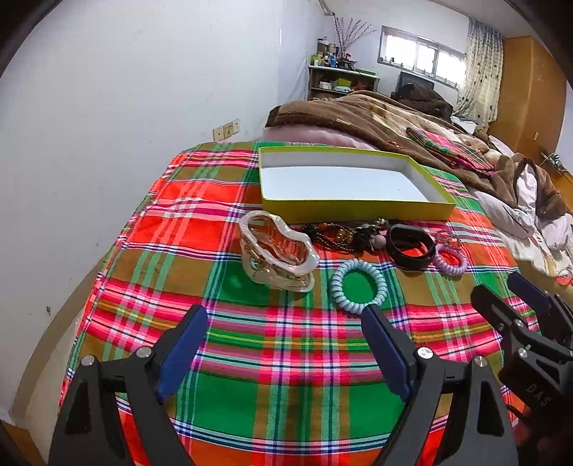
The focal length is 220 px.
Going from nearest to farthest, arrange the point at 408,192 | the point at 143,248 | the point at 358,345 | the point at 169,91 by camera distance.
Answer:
the point at 358,345, the point at 143,248, the point at 408,192, the point at 169,91

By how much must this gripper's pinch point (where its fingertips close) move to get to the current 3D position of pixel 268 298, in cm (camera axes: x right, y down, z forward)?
(-1.2, 0.9, 5.1)

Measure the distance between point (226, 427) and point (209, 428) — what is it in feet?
0.040

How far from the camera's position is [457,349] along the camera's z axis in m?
0.140

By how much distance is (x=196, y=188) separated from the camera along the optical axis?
285 mm

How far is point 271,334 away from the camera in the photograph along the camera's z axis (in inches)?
6.32

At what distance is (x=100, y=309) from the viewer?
153mm

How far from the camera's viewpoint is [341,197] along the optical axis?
0.283m

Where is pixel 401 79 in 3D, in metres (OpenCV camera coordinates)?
(1.322, -1.860, 1.654)

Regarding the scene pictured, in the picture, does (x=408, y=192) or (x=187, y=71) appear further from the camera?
(x=187, y=71)

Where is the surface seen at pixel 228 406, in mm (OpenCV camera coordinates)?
(-37, 108, 117)

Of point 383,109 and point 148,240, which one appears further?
point 383,109

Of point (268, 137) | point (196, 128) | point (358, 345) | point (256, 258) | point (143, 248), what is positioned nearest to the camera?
point (358, 345)

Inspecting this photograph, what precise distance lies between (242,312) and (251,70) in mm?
1541

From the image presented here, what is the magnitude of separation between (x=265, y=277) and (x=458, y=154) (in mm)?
752

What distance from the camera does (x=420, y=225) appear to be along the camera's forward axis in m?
0.257

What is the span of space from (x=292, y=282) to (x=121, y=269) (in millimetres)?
181

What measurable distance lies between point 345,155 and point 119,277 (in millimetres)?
367

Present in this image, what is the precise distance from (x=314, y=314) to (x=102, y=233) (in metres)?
0.939

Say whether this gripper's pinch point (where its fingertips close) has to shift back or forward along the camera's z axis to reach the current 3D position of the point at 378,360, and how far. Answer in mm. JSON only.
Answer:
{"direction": "back", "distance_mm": 46}

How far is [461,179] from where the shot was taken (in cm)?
46.2

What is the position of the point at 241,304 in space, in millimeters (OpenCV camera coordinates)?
(-34, 48, 176)

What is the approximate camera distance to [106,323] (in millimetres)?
145

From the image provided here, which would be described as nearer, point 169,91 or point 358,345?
point 358,345

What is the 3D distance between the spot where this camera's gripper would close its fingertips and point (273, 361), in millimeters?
50

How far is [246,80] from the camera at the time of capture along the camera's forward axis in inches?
43.79

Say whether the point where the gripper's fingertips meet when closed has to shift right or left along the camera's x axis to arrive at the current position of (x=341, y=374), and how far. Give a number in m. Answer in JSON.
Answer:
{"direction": "right", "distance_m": 0.042}
